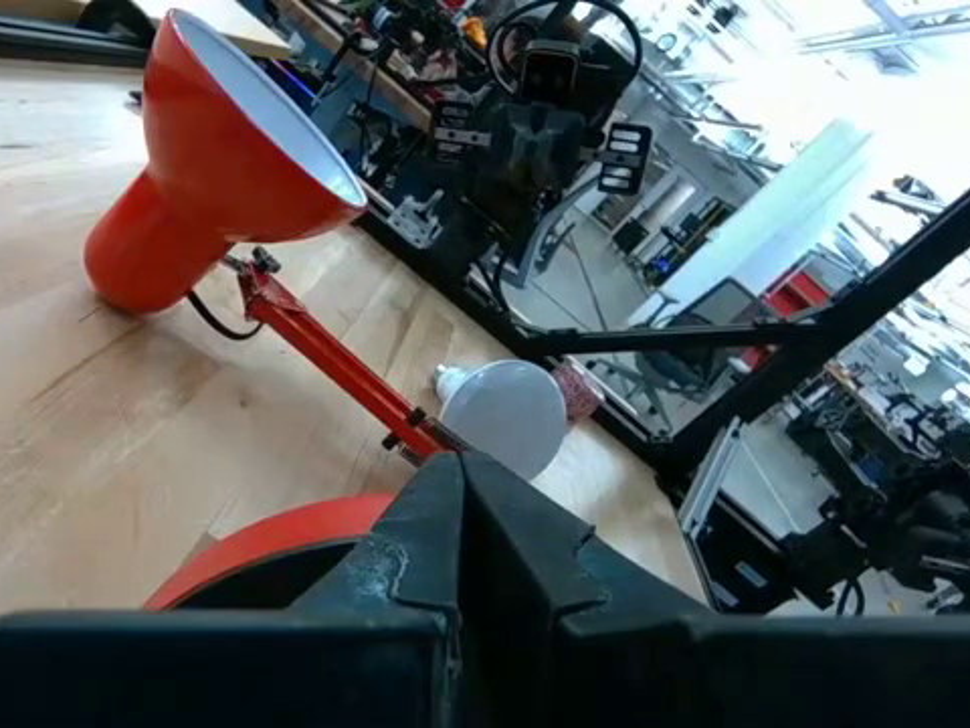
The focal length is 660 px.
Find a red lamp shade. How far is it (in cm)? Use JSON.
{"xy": [247, 178], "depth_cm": 26.3}
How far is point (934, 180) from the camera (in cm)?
393.7
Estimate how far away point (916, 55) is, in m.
4.155
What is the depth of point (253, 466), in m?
0.327
